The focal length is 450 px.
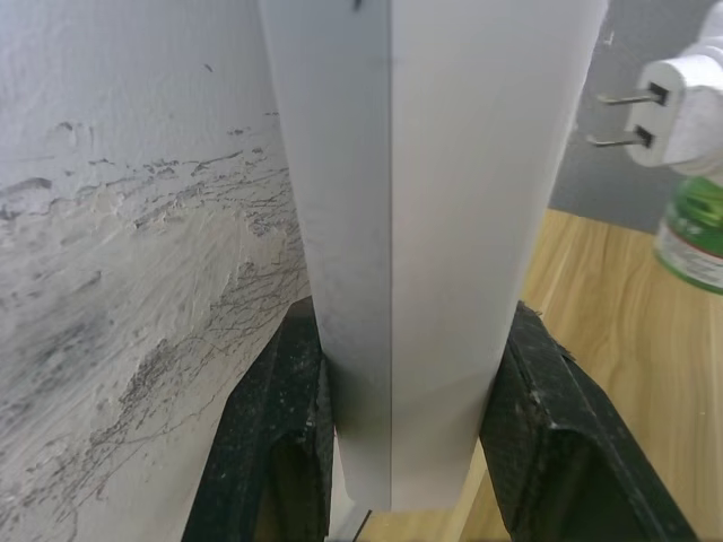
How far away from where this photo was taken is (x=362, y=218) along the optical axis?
0.174ft

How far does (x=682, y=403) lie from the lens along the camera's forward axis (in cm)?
33.2

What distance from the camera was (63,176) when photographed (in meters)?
0.07

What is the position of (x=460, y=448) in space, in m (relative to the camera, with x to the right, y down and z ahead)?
(0.018, 0.033, 0.081)

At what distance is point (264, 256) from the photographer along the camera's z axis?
0.12m

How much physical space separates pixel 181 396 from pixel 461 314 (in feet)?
0.27

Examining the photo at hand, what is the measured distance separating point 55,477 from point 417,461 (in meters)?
0.07

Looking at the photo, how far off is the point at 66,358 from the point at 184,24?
0.205 feet

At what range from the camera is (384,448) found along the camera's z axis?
0.08 m

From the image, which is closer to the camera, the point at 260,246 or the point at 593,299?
the point at 260,246

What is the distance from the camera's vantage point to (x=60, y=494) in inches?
3.57

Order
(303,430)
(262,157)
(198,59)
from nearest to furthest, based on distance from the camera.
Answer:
1. (303,430)
2. (198,59)
3. (262,157)

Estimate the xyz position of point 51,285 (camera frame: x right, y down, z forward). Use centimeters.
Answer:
(-5.0, 0.3, 7.2)

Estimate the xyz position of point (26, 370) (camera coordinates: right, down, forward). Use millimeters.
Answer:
(-56, 17, 74)

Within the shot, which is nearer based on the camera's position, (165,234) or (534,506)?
(534,506)

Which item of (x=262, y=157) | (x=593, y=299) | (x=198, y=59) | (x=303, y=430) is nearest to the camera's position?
(x=303, y=430)

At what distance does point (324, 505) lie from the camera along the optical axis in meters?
0.06

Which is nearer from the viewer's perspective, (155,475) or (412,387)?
(412,387)

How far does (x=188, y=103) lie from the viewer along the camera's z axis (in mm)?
83

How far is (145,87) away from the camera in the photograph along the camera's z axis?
7.4cm

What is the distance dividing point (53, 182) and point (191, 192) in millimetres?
27

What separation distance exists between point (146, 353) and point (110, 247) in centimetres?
2.8
